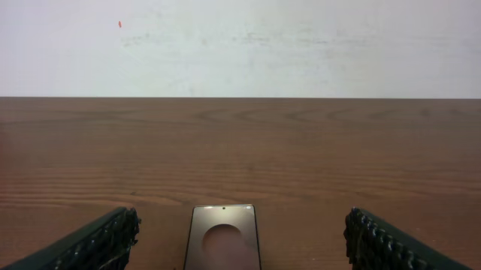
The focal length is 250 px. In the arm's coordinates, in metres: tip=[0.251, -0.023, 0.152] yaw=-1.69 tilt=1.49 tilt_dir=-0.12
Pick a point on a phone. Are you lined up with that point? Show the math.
Phone: pixel (222, 244)
Where the gripper would land if lowered straight down: below the image
Offset right in the image: about -0.014 m
Offset up in the image: about 0.104 m
Image right, in the arm's axes = (cos(yaw), sin(yaw)) = (cos(-1.69), sin(-1.69)) = (-0.119, -0.993)
Image up, in the arm's axes = (-sin(yaw), cos(yaw)) = (0.993, -0.119)
Move = offset right * image right + offset up * image up = -0.014 * (-0.119, -0.993) + 0.104 * (0.993, -0.119) = (0.105, 0.002) m
New position = tip + move = (0.251, -0.023) + (0.105, 0.002) = (0.356, -0.021) m
Length of the move = sqrt(0.105^2 + 0.002^2) = 0.105 m
Lined up (within 0.02 m)? 0.105 >= 0.02, so no
